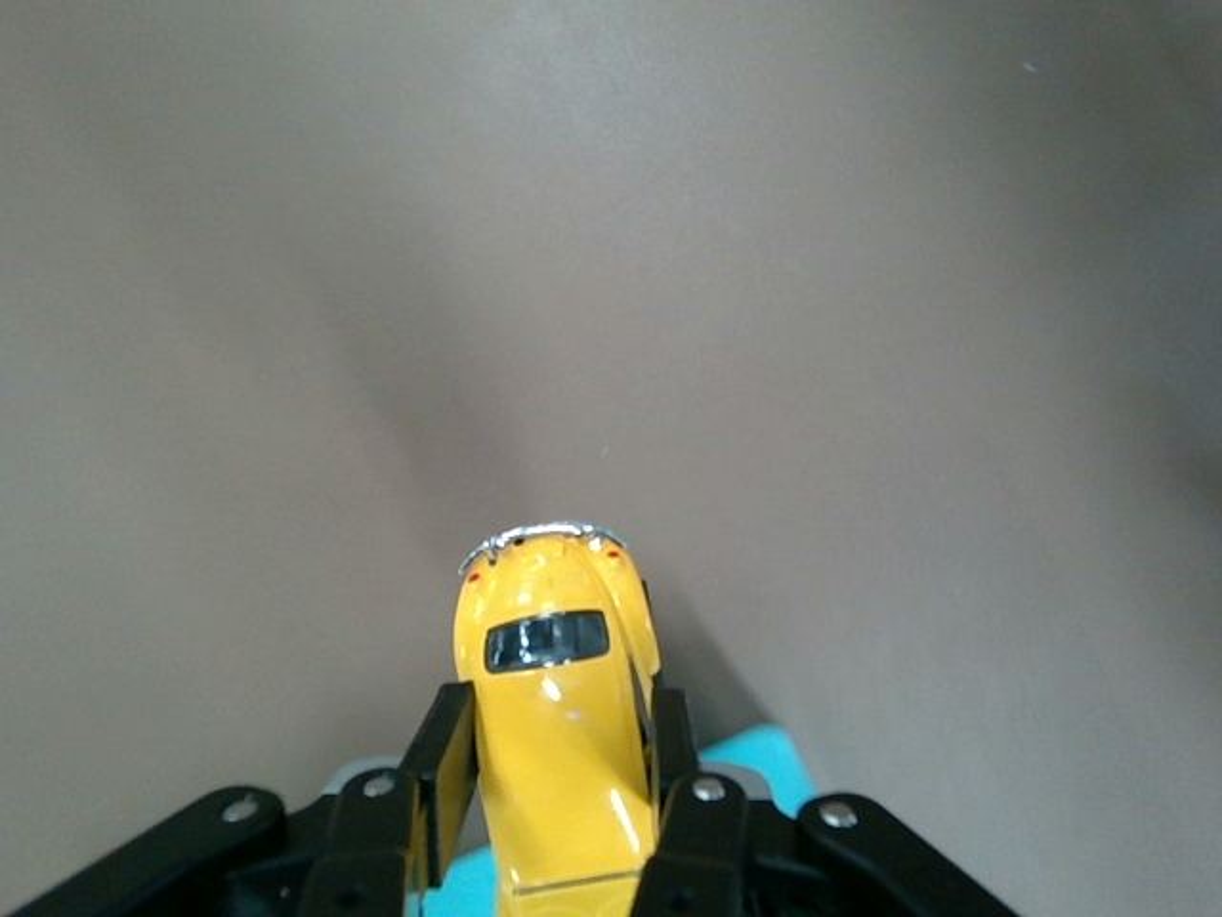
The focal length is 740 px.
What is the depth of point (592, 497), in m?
0.33
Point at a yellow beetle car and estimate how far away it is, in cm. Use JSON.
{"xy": [554, 629], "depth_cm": 15.1}
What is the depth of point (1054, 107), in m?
0.31
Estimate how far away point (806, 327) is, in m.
0.32
